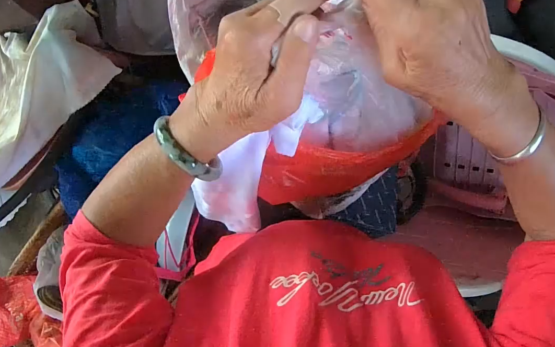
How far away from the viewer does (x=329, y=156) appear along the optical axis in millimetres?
330

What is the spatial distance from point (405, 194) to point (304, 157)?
67.6 centimetres

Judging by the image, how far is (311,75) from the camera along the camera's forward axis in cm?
33.3

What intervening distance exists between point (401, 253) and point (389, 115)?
14.9 cm

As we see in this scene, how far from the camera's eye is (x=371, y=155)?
1.134 ft

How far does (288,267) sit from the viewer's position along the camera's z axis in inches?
11.13

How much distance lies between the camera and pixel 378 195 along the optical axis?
58.7 cm

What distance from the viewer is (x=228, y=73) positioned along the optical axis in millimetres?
204

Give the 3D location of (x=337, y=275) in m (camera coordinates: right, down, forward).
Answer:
(0.057, 0.098, 0.297)

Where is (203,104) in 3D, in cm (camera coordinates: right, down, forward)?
(-5.5, -5.1, 23.4)

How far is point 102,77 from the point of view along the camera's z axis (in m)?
0.572

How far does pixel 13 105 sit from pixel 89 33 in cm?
30.5

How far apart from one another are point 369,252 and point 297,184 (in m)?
0.114

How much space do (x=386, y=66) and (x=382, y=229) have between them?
0.438 meters

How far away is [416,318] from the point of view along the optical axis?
24.0 centimetres

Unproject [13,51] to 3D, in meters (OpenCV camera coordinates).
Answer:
(-0.681, -0.298, 0.571)

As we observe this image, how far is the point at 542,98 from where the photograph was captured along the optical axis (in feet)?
2.140

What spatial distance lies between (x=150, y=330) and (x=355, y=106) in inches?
11.62
